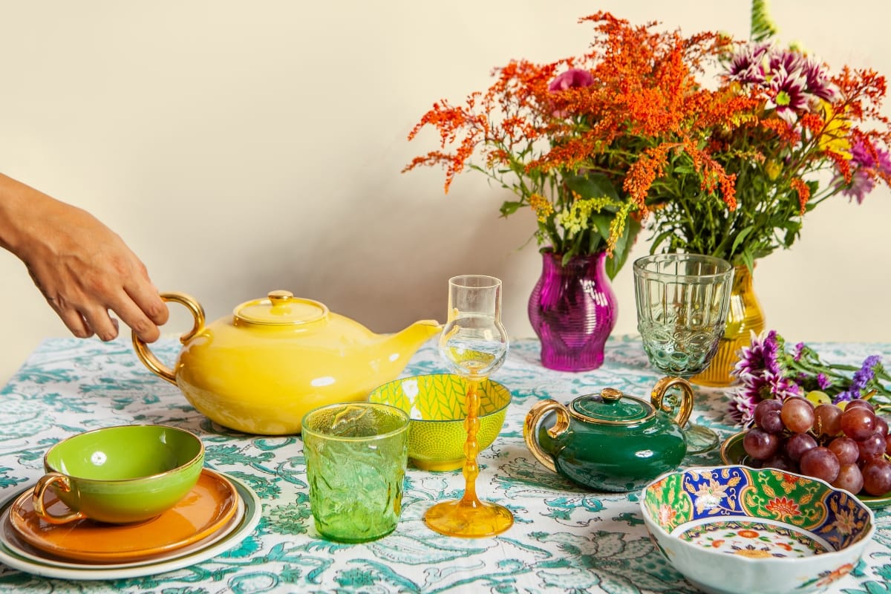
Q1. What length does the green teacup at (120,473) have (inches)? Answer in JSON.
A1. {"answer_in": 5.1}

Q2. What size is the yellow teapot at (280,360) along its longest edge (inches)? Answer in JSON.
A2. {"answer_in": 10.4}

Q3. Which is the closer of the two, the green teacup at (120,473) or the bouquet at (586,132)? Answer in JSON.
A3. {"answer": "green teacup"}

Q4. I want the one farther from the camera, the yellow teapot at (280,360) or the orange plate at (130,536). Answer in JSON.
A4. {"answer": "yellow teapot"}

